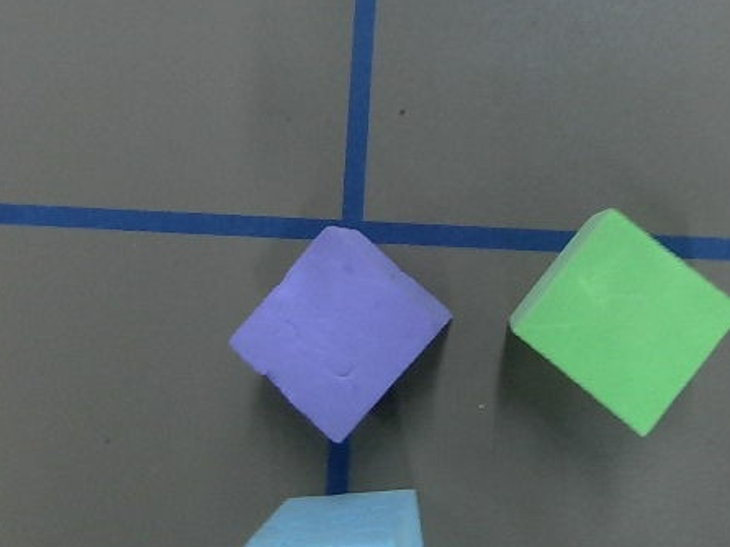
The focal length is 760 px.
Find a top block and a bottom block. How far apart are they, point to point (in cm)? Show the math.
Top block: at (341, 328), depth ≈ 28.8 cm
Bottom block: at (344, 544), depth ≈ 28.0 cm
Difference in the image plane ≈ 7.9 cm
Depth difference = 28.8 - 28.0 = 0.8 cm
Straight-line distance = sqrt(difference in the image plane^2 + depth difference^2) = sqrt(7.9^2 + 0.8^2) = 7.9 cm
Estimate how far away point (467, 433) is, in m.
0.339
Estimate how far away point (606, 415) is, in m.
0.334
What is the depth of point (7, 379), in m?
0.360
